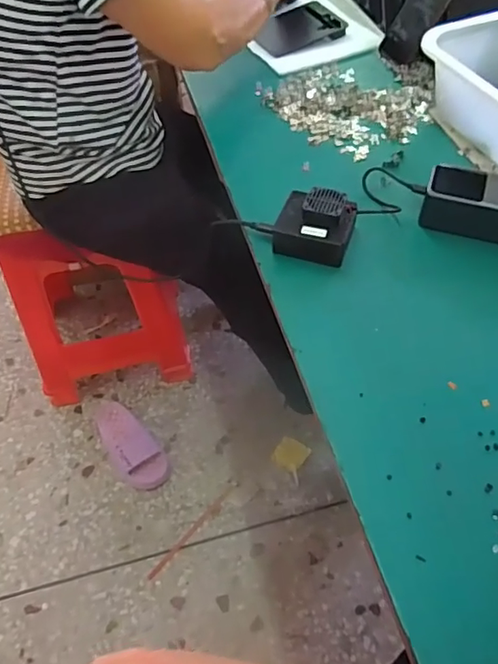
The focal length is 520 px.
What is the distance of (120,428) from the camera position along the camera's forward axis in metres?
1.250

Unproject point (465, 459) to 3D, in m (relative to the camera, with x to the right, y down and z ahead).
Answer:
(0.173, 0.102, 0.420)

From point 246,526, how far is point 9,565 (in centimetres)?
50.6

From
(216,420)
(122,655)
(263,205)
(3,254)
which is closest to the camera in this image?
(122,655)

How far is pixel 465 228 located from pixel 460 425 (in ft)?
0.790

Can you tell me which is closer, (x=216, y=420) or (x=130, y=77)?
(x=130, y=77)

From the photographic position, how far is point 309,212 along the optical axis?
0.543 m

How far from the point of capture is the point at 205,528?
3.722 feet

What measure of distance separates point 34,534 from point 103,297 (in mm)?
719

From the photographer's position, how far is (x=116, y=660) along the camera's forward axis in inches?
12.09

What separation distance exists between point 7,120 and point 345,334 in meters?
0.586

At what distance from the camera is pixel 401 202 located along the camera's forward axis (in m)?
0.605

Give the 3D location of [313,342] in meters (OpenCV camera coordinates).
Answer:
(0.061, 0.010, 0.497)

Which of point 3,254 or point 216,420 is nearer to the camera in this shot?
point 3,254

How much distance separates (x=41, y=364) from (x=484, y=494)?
1.041m

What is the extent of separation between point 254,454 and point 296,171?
76.4 cm

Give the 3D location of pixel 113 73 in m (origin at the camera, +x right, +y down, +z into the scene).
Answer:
(-0.201, -0.385, 0.780)

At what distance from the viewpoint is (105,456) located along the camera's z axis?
125.4cm

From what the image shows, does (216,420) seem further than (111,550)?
Yes

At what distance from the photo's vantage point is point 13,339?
148.0 cm

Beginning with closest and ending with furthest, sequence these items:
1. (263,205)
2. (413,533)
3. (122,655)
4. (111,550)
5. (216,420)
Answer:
(122,655) → (413,533) → (263,205) → (111,550) → (216,420)

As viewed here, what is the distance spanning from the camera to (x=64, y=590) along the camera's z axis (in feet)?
3.510

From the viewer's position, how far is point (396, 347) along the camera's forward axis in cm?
49.2
